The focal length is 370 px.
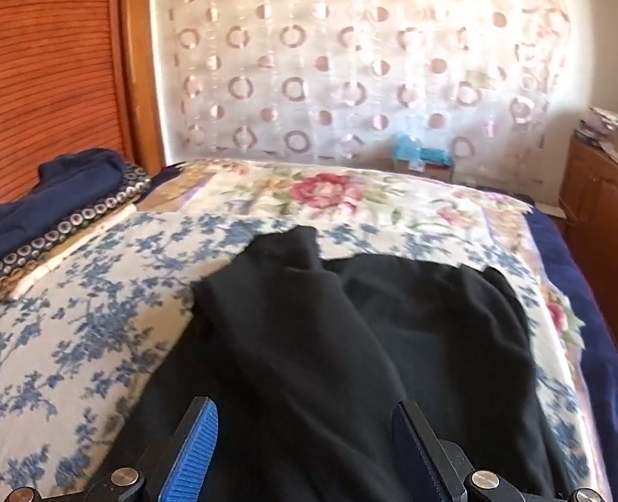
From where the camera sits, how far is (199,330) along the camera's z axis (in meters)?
0.25

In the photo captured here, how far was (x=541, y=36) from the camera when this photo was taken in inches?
55.35

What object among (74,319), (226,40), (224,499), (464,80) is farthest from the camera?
(226,40)

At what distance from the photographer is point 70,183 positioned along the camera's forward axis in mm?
395

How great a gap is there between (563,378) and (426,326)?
0.12 meters

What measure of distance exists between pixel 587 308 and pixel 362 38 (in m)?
1.65

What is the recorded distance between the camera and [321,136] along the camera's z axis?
2.03m

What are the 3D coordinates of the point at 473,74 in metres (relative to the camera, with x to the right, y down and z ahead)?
(0.833, -0.943, 1.639)

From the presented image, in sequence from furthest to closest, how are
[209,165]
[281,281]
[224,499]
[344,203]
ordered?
[209,165] → [344,203] → [281,281] → [224,499]

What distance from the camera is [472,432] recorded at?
173mm

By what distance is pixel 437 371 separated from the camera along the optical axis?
0.22m

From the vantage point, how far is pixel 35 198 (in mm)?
360

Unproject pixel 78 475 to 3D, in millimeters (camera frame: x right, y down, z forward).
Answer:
(-141, 129, 162)

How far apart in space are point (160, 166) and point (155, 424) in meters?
2.35

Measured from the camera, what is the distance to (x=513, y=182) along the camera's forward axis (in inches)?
71.32

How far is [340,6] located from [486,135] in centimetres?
101.2

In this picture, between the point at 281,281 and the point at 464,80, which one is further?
the point at 464,80

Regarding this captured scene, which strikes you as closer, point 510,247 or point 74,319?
point 74,319

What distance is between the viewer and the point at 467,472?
0.07 metres

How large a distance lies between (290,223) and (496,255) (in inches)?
9.32

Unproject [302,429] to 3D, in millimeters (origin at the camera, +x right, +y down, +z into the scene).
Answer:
(-3, 79, 153)

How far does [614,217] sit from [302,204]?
1.32m

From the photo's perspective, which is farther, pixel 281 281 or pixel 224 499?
pixel 281 281
